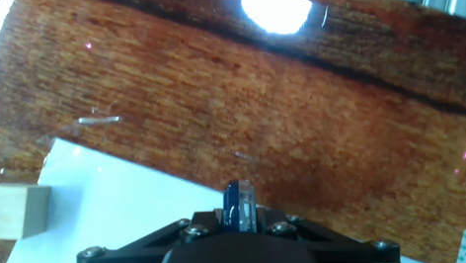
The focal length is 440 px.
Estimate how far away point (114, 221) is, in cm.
29.1
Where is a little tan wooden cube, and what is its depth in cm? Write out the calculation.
Position in the image: (12, 205)
Endpoints: (10, 238), (13, 184)
Size in the image = sqrt((13 - 10)^2 + (238 - 184)^2) = 54 px
Actual size ≈ 3.1 cm
Distance = focal length * actual size / size in the image = 440 * 3.1 / 54 = 25.3 cm
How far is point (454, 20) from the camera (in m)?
0.305
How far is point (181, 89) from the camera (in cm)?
30.3
